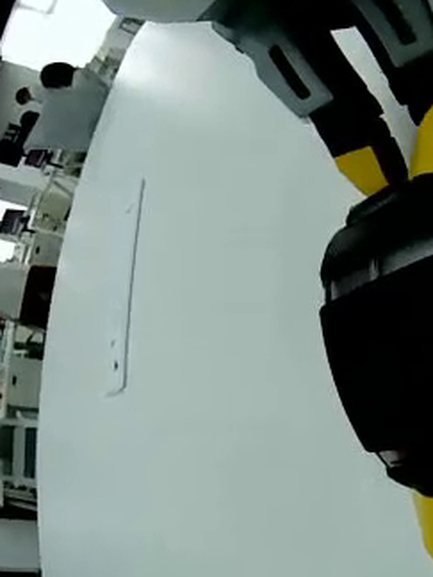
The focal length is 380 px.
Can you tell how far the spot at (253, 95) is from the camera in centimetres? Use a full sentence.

The camera sees the spot at (253, 95) at a depth of 30.9cm.

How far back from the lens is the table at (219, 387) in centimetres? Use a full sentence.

From the look of it, the table at (219, 387) is 24.4cm from the camera.

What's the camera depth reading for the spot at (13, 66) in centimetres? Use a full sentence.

Along the camera's viewing axis, the spot at (13, 66) is 505.1cm out.

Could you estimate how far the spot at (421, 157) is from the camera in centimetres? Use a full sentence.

Seen from the camera, the spot at (421, 157) lies at a depth of 9.2cm.

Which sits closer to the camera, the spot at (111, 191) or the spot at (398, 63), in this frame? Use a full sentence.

The spot at (111, 191) and the spot at (398, 63) differ in depth, and the closer of them is the spot at (398, 63).

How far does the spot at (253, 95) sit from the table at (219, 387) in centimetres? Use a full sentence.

Between the table at (219, 387) and the spot at (253, 95), the distance is 25.1cm.

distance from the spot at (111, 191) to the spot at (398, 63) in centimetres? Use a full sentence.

The straight-line distance between the spot at (111, 191) and the spot at (398, 63) is 58.4cm.

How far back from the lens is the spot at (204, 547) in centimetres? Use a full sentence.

Measured from the camera, the spot at (204, 547) is 21.3cm away.

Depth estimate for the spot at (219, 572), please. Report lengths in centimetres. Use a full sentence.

The depth of the spot at (219, 572) is 19.4cm.

